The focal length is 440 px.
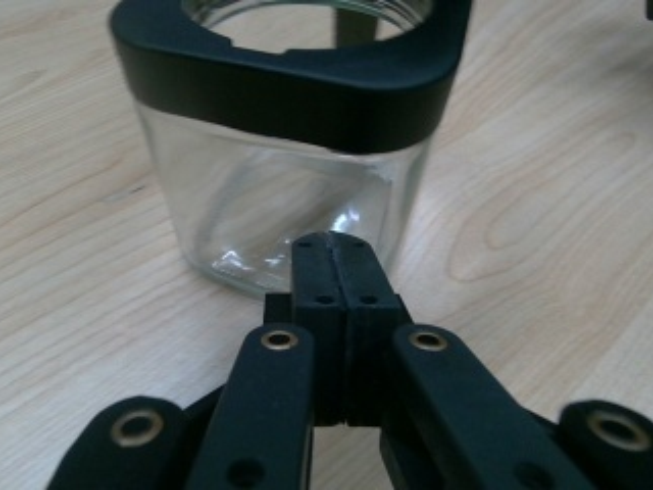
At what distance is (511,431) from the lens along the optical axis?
56mm

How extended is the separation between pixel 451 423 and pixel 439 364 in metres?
0.013

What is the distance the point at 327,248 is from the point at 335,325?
43mm

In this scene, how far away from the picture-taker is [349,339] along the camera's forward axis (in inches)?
3.22

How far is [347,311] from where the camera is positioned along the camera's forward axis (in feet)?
0.266

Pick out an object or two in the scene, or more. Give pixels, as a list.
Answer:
- jar (280, 194)
- black collar (290, 86)

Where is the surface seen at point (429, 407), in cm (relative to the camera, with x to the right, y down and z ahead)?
(1.4, 2.2, 6.1)

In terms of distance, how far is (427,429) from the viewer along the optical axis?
0.202ft

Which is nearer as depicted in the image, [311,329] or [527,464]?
[527,464]

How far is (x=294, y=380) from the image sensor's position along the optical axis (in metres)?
0.063

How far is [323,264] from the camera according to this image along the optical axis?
0.103 metres

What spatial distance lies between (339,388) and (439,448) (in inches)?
1.14

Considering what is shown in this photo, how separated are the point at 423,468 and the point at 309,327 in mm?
29

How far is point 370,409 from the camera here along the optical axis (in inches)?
3.33

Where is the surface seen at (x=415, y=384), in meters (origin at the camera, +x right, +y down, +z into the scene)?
(0.013, 0.020, 0.066)

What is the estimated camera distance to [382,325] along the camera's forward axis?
0.267 ft

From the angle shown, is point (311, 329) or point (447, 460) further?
point (311, 329)

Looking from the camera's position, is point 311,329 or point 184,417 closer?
point 184,417
